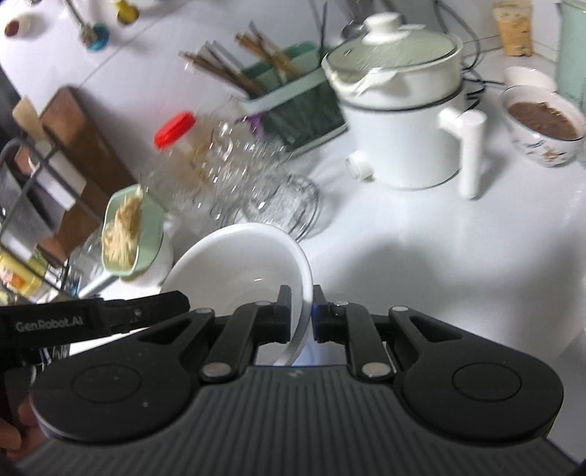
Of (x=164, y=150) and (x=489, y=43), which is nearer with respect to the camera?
(x=164, y=150)

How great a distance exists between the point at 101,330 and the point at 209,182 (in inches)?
13.26

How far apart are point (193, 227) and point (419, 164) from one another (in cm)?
36.2

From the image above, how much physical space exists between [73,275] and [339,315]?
2.509 feet

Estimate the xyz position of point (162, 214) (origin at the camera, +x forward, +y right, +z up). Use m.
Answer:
(0.390, -0.213, 0.019)

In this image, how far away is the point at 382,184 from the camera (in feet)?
1.22

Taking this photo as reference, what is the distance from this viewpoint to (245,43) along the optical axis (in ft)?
1.08

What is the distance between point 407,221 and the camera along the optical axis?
0.32 meters

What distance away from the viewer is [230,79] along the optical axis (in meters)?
0.37

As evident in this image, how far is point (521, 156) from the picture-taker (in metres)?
0.29

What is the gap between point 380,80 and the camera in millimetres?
220

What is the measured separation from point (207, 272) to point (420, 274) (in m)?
0.22

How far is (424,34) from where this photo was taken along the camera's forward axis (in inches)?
9.16

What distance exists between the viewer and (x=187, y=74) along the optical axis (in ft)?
1.39

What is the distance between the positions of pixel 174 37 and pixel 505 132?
0.60 meters

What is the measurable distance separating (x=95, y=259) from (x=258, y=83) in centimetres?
54.8

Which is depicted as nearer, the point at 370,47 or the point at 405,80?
the point at 405,80

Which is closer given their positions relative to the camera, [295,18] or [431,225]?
[431,225]

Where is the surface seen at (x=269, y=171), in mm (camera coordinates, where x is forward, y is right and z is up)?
(323, -34, 66)

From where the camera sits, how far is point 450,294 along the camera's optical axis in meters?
0.24

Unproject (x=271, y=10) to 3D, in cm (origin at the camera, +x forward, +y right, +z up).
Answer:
(38.1, -4.8, 39.6)

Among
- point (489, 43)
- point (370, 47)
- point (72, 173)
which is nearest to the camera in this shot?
point (370, 47)

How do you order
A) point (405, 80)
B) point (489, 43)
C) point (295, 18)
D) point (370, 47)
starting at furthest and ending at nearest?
1. point (489, 43)
2. point (295, 18)
3. point (370, 47)
4. point (405, 80)
